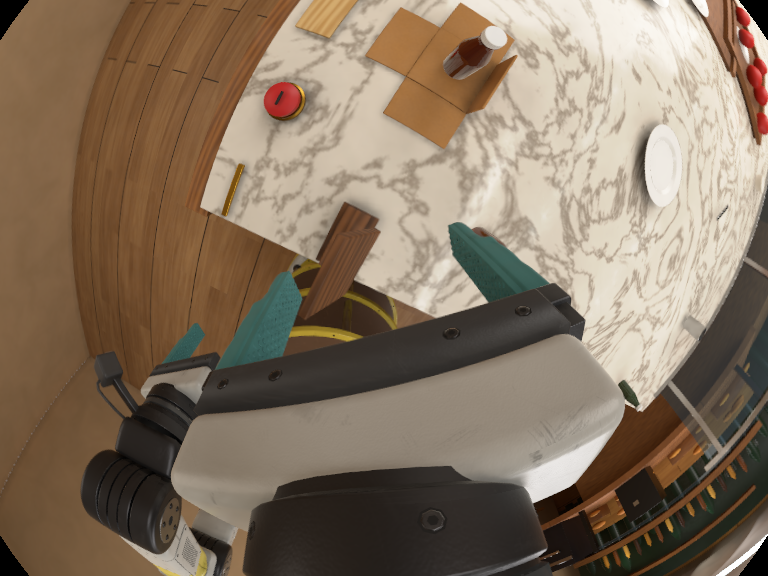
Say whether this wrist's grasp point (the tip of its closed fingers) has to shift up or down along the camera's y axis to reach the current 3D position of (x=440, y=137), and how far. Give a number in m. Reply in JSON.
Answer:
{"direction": "up", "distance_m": 0.276}

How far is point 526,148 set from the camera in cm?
48.9

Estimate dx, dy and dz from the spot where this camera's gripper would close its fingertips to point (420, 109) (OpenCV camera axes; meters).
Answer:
(0.078, -0.323, 0.262)

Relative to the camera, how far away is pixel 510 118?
1.504 feet

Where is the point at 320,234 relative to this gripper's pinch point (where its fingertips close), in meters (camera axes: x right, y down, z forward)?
(-0.125, -0.095, 0.375)

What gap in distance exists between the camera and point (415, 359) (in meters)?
0.064

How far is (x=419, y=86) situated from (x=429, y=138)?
4.28 inches

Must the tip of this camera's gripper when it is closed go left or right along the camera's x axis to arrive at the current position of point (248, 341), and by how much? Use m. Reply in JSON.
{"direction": "left", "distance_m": 0.054}

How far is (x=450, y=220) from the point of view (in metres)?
0.562

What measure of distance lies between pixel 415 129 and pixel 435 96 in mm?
81

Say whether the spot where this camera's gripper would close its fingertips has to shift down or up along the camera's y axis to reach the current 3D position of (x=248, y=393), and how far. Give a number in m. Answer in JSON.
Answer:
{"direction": "down", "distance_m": 0.047}

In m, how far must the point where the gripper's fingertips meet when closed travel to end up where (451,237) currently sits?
0.056

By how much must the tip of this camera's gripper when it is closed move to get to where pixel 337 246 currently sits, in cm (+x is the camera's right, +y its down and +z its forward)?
(-5.1, -3.6, 15.9)

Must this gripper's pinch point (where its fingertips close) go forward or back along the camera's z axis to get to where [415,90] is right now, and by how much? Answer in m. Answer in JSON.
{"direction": "forward", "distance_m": 0.243}

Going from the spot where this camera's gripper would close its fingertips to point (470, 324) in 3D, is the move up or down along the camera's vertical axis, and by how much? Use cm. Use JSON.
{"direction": "down", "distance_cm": 2.7}

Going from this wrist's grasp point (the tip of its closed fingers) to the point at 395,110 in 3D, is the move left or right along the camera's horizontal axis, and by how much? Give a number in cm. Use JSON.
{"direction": "right", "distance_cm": 3.0}

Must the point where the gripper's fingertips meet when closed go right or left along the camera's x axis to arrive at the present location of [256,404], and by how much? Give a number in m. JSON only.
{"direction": "left", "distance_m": 0.025}

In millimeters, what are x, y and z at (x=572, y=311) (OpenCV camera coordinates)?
(61, 8, 75)

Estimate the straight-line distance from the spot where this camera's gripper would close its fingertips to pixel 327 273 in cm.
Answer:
18.7

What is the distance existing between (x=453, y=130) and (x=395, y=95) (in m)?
0.132
